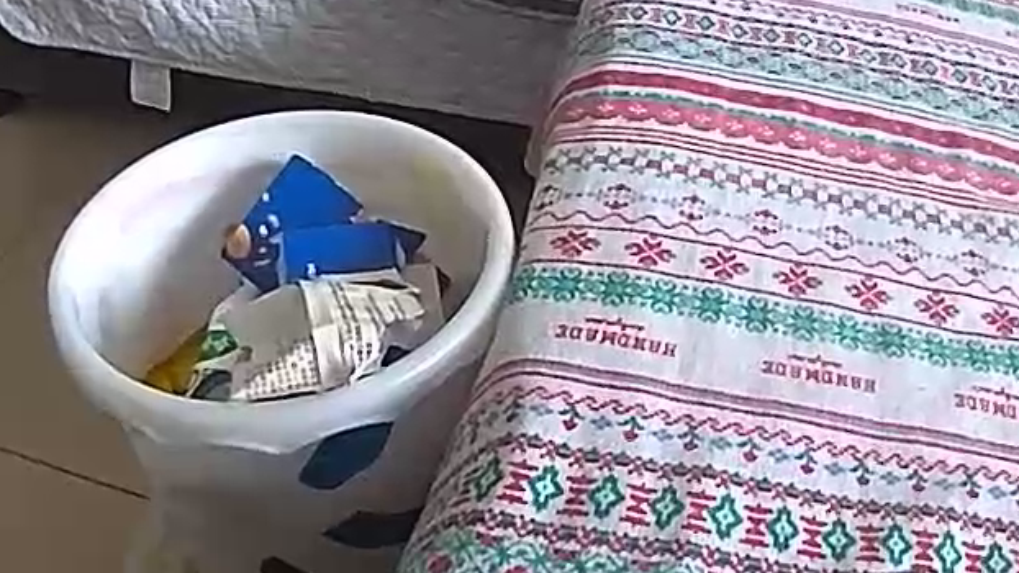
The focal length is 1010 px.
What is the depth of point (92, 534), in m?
0.651
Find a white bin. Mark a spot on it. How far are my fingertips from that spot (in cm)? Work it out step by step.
Where the fingertips would meet: at (424, 563), depth: about 13.1 cm
White bin: at (289, 508), depth: about 37.5 cm
Ahead = object depth - fingertip depth = 37.5 - 13.1 = 24.4 cm
Right of the fingertips: about -5.2 cm
Down from the fingertips: about 4.4 cm
Distance = sqrt(ahead^2 + right^2 + down^2) = sqrt(24.4^2 + (-5.2)^2 + 4.4^2) = 25.3 cm
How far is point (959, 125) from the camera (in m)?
0.434
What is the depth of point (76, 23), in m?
0.851
